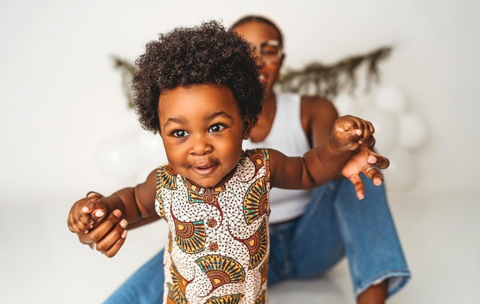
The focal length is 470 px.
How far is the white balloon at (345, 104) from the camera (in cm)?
252.9
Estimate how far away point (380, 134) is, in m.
2.422
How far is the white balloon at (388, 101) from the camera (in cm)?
255.7
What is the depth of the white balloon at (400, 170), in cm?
259.0
